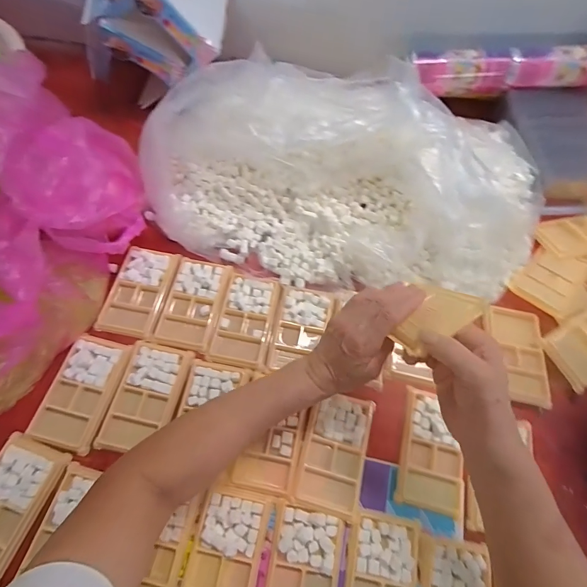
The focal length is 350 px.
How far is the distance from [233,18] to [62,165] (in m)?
0.421

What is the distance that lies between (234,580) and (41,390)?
1.075 feet

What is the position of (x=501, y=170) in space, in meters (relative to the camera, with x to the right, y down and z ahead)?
(0.324, -0.190, 0.548)

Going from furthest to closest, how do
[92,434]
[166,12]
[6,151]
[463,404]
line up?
[166,12]
[92,434]
[6,151]
[463,404]

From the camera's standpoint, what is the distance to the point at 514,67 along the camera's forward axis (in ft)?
1.971

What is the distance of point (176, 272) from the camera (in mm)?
529

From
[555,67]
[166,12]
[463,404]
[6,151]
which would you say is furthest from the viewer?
[555,67]

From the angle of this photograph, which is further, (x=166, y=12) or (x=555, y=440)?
(x=166, y=12)

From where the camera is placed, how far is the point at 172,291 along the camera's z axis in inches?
20.45

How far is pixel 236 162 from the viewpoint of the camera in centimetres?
57.4

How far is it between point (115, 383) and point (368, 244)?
381mm

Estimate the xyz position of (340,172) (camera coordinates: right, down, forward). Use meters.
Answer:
(0.079, -0.203, 0.592)

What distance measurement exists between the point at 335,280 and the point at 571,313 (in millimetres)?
339

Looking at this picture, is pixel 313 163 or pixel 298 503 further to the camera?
pixel 313 163

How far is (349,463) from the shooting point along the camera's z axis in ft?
1.392

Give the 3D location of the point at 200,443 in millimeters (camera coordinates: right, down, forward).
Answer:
(-90, 145, 340)

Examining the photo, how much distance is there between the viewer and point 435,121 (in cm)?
46.2

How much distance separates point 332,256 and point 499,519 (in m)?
0.354

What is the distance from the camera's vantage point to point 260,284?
0.517 m

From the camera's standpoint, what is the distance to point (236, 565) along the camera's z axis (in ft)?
1.251

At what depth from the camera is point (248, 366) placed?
19.12 inches

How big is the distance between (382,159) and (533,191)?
248 millimetres

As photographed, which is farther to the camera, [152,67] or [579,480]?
[152,67]
